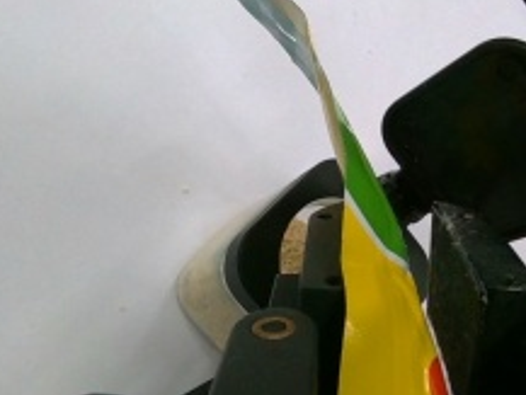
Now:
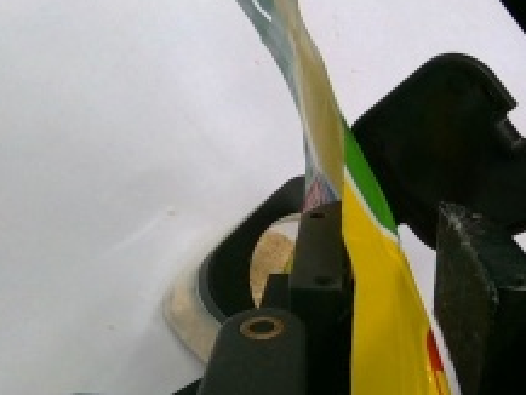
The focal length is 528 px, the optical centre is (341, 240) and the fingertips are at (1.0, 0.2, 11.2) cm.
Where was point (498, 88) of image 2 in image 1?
out of view
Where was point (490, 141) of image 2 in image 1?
out of view
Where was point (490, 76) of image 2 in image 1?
out of view
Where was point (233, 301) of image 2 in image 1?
[261, 287]
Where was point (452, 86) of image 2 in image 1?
[501, 73]
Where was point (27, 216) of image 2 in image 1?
[36, 190]
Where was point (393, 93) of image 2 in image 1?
[437, 76]
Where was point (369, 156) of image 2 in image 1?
[399, 145]
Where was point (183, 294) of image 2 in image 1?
[198, 276]
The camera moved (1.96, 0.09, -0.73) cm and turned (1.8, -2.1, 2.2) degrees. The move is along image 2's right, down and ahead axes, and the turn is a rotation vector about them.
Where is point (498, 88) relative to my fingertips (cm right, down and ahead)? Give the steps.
Match in image 1: out of view, so can't triangulate
Depth ≈ 17.5 cm
Right of the camera = (x − centre x) × depth ÷ focal length = (498 − 341) × 17.5 ÷ 528 = 5.2 cm
Down from the camera = (y − centre y) × depth ÷ focal length = (88 − 240) × 17.5 ÷ 528 = -5.0 cm
Offset = (right, down, depth) − fingertips = (5.2, -5.0, 17.5) − (1.0, 0.2, 11.2) = (4.2, -5.2, 6.3) cm
Between the fingers? no
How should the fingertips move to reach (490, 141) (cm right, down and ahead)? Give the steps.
Match in image 1: out of view, so can't triangulate
Depth ≈ 18.7 cm
Right of the camera = (x − centre x) × depth ÷ focal length = (490 − 341) × 18.7 ÷ 528 = 5.3 cm
Down from the camera = (y − centre y) × depth ÷ focal length = (141 − 240) × 18.7 ÷ 528 = -3.5 cm
Offset = (right, down, depth) − fingertips = (5.3, -3.5, 18.7) − (1.0, 0.2, 11.2) = (4.3, -3.7, 7.5) cm
Between the fingers? no
